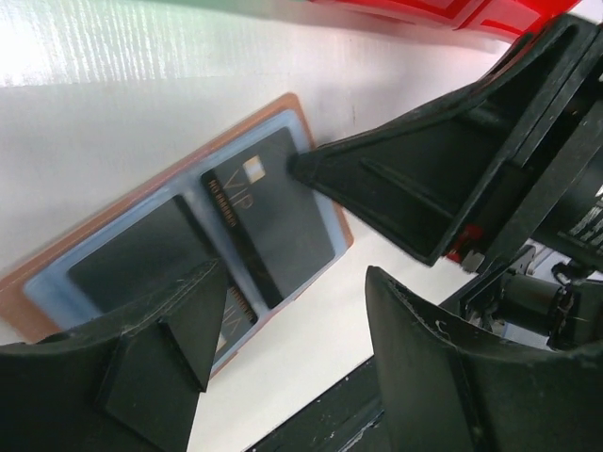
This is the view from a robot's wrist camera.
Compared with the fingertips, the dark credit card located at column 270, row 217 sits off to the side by 1.5cm left.
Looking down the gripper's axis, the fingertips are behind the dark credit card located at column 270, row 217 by 5.0cm.
